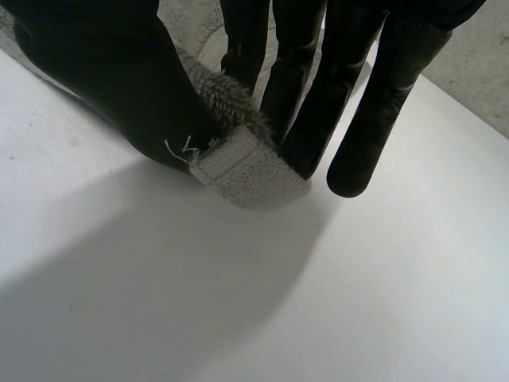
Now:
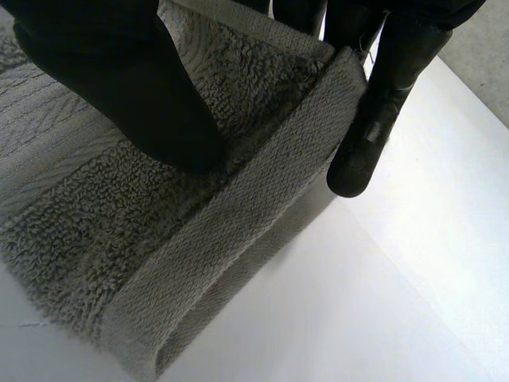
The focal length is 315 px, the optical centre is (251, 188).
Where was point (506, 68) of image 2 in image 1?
[471, 62]
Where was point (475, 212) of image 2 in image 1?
[467, 214]
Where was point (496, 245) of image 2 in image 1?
[499, 250]
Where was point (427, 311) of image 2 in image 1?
[424, 357]
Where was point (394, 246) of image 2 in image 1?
[369, 271]
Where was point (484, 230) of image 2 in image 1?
[481, 234]
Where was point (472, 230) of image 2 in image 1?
[467, 236]
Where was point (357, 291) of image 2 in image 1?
[317, 347]
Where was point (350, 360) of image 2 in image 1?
out of view
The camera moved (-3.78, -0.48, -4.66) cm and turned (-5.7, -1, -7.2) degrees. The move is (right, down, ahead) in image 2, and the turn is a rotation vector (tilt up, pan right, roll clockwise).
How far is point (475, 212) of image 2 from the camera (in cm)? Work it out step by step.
Match in image 1: (467, 214)
Lens distortion: small
With the camera's turn undone = (467, 214) rotated by (5.7, 1, 7.2) degrees = (470, 210)
Disparity in x = 470 - 475 = -5 px, too small to triangulate
Depth ≈ 30.0 cm
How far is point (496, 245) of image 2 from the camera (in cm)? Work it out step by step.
Match in image 1: (499, 250)
Lens distortion: small
With the camera's turn undone = (499, 250) rotated by (5.7, 1, 7.2) degrees = (495, 249)
Disparity in y = 249 - 245 = 4 px, too small to triangulate
Depth ≈ 28.9 cm
